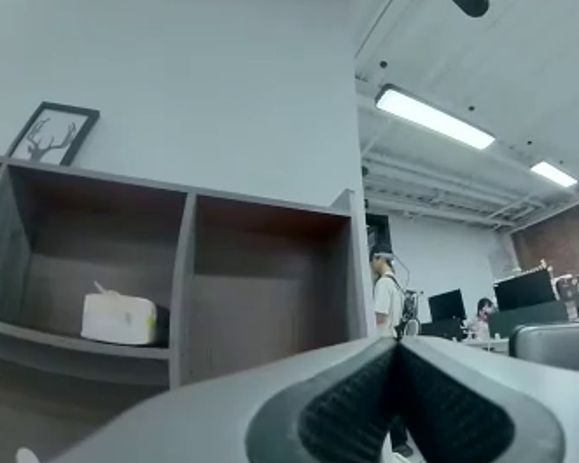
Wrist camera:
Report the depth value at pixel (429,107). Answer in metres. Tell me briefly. The z-distance from the camera to pixel (429,107) is 1.47 metres.
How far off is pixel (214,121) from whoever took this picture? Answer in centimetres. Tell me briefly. Relative to the camera, pixel (214,121) sits at a depth of 60 centimetres.
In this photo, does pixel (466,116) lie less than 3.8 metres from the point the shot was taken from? yes
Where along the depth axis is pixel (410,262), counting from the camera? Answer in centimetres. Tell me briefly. Looking through the camera, pixel (410,262) is about 336 centimetres away.
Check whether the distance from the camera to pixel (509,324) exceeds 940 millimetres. yes
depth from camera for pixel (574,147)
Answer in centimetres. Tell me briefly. From where the picture was taken, pixel (574,147) is about 184 centimetres away.
